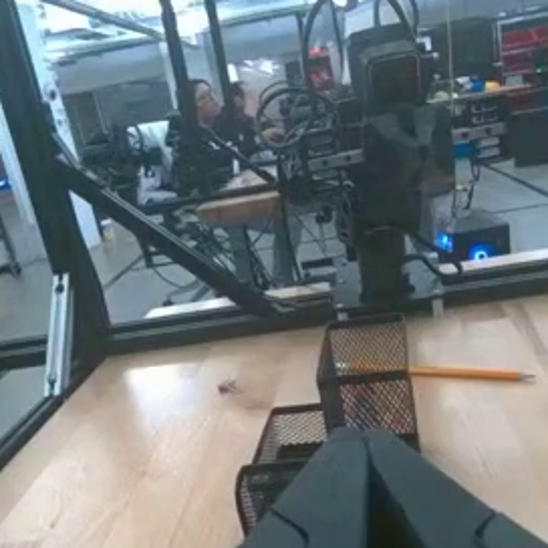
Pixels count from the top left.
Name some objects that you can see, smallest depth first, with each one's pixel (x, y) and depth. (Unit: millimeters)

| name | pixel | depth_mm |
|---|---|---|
| black mesh pen holder | [363, 381] | 364 |
| black mesh pen holder | [291, 434] | 487 |

